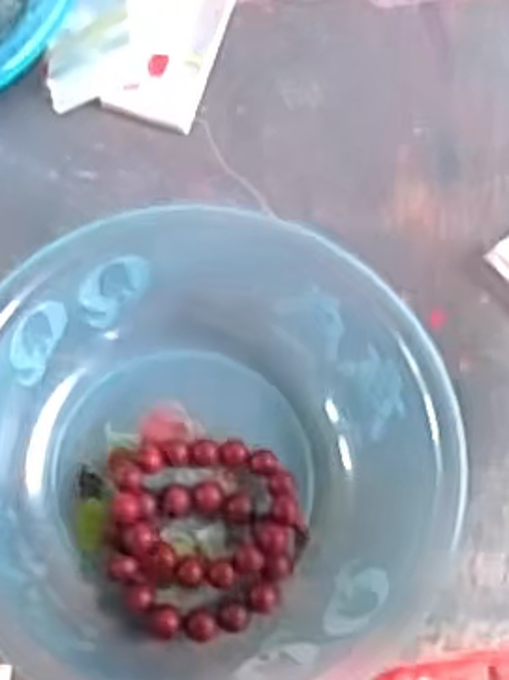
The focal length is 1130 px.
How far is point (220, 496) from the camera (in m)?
0.541
